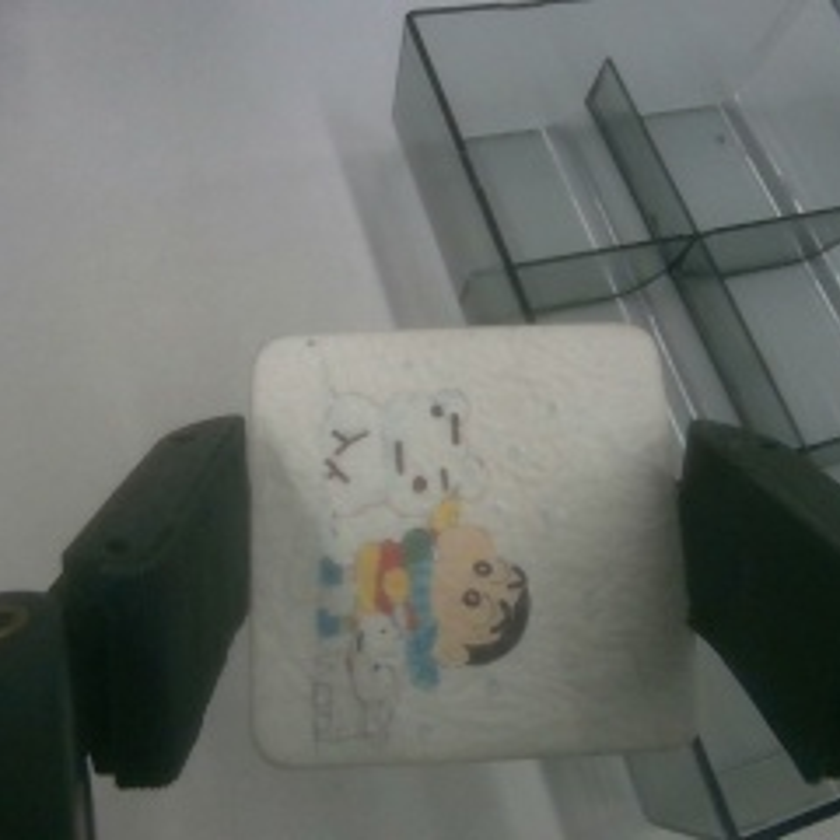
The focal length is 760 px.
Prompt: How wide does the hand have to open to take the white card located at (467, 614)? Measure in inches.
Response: The white card located at (467, 614) has a width of 2.0 inches.

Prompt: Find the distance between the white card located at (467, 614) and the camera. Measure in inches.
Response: The white card located at (467, 614) sits 3.5 inches from the camera.

